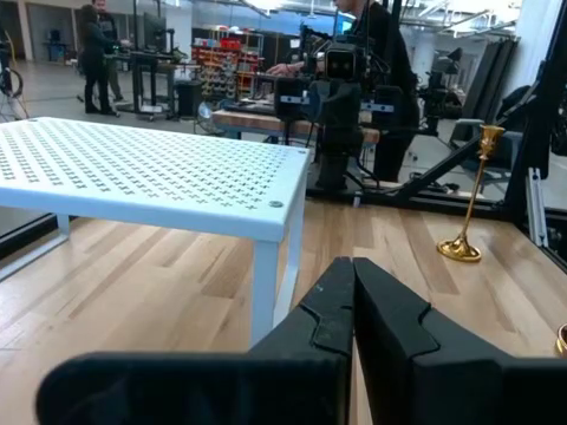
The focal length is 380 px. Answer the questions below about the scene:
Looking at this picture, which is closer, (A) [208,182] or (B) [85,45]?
(A) [208,182]

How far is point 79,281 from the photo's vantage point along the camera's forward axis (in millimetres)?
441

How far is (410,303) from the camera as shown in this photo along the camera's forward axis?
7.4 centimetres

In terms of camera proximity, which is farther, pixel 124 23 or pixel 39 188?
pixel 124 23

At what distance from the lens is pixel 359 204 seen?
742 millimetres

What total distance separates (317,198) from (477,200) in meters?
0.318

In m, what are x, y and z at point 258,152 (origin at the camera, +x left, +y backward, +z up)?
(0.025, -0.389, 0.060)

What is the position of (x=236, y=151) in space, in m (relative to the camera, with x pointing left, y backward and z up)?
(0.046, -0.388, 0.061)

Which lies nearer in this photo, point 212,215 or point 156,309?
point 212,215

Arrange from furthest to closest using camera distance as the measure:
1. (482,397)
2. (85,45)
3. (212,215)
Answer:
(85,45)
(212,215)
(482,397)

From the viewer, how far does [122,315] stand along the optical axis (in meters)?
0.388

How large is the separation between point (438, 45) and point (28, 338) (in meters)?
3.841

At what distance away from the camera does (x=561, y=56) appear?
591mm

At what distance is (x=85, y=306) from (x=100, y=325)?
0.040 metres

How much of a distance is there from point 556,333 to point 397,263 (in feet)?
0.650

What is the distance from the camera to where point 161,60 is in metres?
3.863

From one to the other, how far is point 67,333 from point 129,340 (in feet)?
0.188

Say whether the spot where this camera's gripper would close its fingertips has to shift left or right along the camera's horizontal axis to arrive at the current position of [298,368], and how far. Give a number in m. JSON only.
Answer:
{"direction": "left", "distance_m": 0.018}

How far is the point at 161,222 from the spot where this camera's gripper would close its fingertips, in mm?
165

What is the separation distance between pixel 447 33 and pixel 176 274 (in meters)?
3.729

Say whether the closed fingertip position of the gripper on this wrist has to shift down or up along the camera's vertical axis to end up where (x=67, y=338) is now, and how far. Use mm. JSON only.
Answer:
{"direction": "down", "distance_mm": 92}

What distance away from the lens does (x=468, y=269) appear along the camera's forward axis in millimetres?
505

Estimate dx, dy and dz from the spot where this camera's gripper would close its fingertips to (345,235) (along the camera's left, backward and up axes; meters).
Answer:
(-0.078, -0.483, -0.016)

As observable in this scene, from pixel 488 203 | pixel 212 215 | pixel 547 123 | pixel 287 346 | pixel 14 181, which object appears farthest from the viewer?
pixel 488 203

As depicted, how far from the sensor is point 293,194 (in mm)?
281

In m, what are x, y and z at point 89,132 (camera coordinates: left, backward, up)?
(0.203, -0.419, 0.084)

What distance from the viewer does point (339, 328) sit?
0.066m
